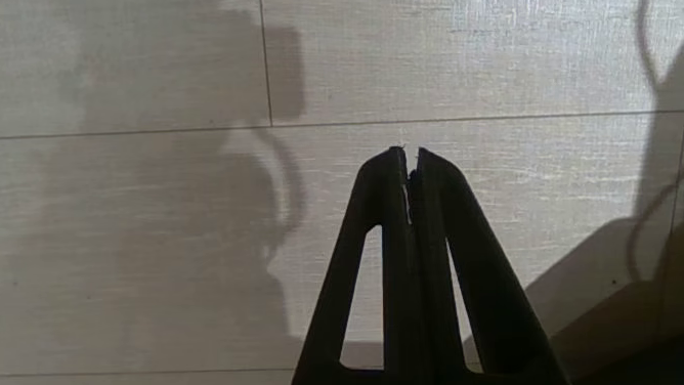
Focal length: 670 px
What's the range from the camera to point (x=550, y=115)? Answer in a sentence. The image puts point (x=550, y=115) at a depth of 45.3 centimeters.
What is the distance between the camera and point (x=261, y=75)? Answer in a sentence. Seen from the camera, point (x=261, y=75) lies at a depth of 45.0 centimeters.
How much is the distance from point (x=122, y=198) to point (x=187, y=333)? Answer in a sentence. The direct distance between point (x=122, y=198) and point (x=187, y=333) works out to 11.9 centimeters.
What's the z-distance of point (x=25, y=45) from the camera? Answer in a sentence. From the lens, point (x=25, y=45) is about 44.8 centimeters away.
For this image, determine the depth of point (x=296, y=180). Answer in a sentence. The camera sees point (x=296, y=180) at a depth of 47.5 centimeters.
